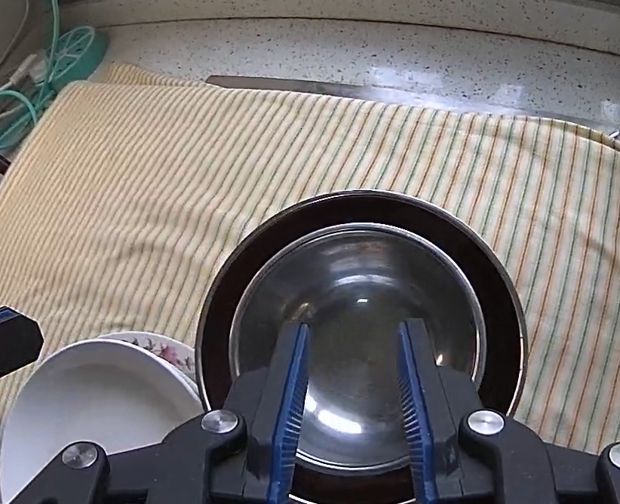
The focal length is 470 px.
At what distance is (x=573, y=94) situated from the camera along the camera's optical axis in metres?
0.329

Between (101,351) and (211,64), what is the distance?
33.4cm

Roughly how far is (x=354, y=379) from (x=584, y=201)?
0.598 ft

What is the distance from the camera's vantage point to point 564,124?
0.932 ft

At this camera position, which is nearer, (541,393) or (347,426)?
(347,426)

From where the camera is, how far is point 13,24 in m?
0.542

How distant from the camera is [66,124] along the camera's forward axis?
0.436 meters

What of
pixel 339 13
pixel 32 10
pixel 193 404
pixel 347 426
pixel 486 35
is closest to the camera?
pixel 347 426

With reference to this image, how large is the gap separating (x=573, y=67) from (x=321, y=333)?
12.83 inches

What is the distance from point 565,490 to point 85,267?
355 mm

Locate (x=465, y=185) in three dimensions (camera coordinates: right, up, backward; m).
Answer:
(0.099, 0.042, -0.285)

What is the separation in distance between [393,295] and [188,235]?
0.561 feet

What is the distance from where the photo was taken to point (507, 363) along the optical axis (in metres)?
0.173

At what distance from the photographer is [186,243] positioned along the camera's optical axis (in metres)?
0.321

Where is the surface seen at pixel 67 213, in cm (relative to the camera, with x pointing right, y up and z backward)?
(-21.8, 3.0, -37.6)

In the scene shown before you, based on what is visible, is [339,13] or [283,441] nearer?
[283,441]

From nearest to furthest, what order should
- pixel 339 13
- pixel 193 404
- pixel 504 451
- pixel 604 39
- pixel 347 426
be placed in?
pixel 504 451, pixel 347 426, pixel 193 404, pixel 604 39, pixel 339 13

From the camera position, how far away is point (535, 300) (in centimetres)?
24.1

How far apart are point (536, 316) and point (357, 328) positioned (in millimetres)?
107

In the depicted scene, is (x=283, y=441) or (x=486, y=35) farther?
(x=486, y=35)

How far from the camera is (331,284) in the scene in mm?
216

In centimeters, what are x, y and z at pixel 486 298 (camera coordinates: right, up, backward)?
(7.3, -2.0, -18.5)

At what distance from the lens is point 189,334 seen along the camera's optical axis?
293 mm
